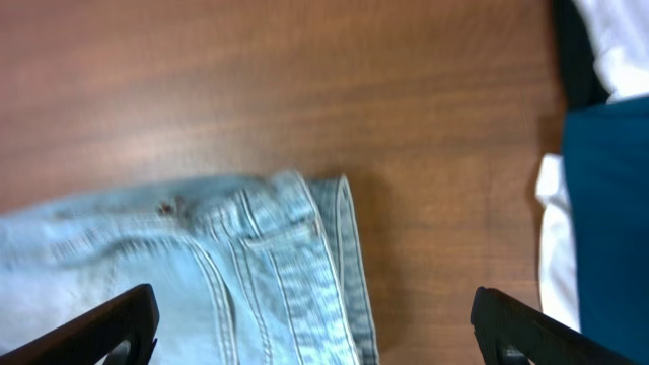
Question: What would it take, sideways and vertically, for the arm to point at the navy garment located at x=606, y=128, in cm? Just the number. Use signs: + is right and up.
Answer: (+17.5, +1.8)

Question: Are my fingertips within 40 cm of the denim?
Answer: yes

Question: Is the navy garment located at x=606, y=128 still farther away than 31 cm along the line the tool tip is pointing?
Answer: no

